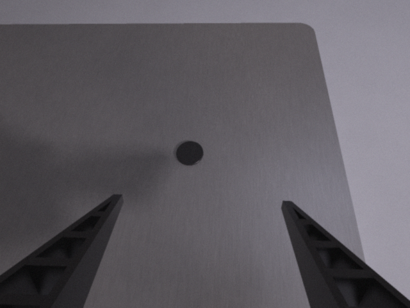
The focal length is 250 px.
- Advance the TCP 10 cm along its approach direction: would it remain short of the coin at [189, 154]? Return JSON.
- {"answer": false}
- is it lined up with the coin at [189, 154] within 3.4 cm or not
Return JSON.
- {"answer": true}
